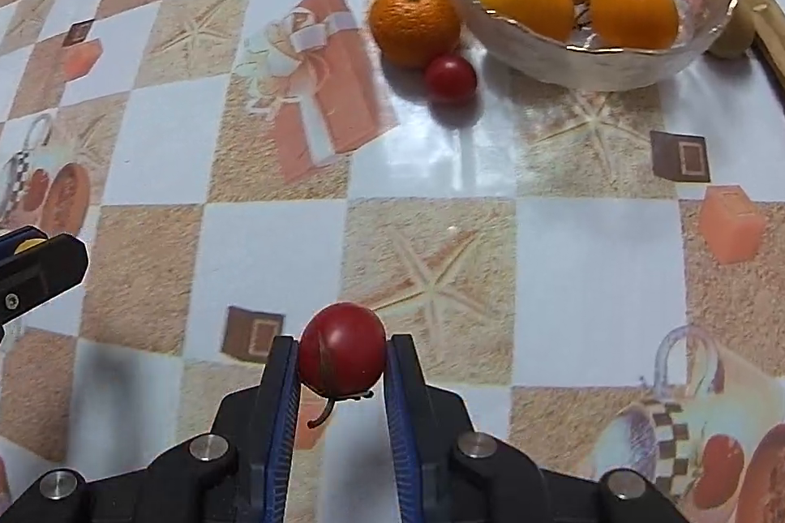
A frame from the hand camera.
Q1. I'm about to grab the red cherry tomato located at (448, 77). How wide is it? Use a full sentence.
A1. The span of the red cherry tomato located at (448, 77) from edge to edge is 0.020 metres.

Q2. How far apart are the red cherry tomato located at (448, 77) and the orange located at (412, 15) in real space, point to point? Use a full sentence.
A2. The direct distance between the red cherry tomato located at (448, 77) and the orange located at (412, 15) works out to 0.027 metres.

